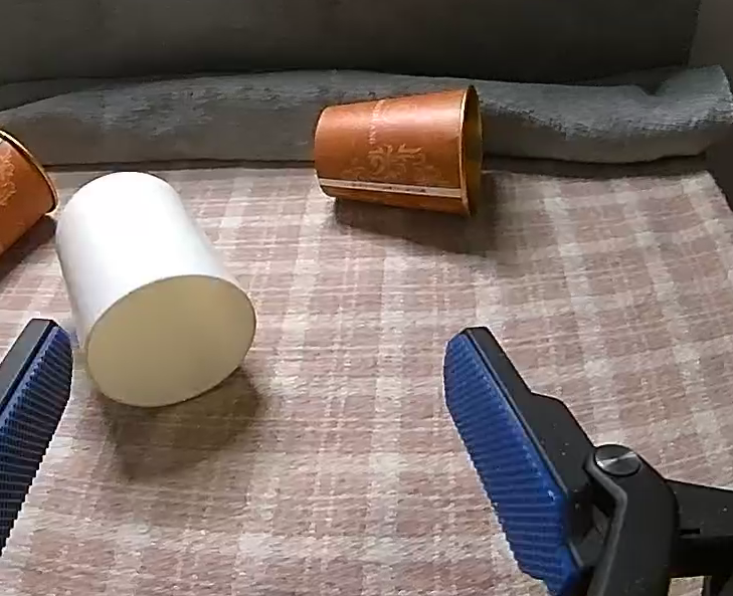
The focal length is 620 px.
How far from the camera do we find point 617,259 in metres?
0.315

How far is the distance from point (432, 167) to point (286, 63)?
148 mm

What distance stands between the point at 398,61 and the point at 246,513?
29.0 cm

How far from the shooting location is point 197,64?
0.385 metres

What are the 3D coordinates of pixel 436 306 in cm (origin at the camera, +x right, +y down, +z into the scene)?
(3.4, 0.4, 30.3)

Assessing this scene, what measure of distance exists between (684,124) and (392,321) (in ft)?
0.723

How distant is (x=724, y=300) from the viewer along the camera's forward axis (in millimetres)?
289

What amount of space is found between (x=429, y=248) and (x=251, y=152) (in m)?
0.135

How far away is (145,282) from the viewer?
217mm

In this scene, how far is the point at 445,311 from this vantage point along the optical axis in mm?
301

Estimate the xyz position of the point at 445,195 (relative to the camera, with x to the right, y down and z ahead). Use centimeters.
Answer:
(4.1, -5.1, 31.2)

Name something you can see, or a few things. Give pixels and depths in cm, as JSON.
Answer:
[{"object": "checked cloth", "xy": [350, 542], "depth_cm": 22.0}, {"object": "white cup", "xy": [149, 290], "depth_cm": 21.9}]

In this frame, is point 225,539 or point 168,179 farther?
point 168,179

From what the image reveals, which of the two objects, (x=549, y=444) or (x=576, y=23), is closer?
(x=549, y=444)

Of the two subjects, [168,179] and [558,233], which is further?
[168,179]

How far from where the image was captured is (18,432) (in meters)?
0.088

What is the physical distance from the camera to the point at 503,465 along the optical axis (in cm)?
9.8

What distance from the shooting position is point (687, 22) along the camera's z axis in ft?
1.165
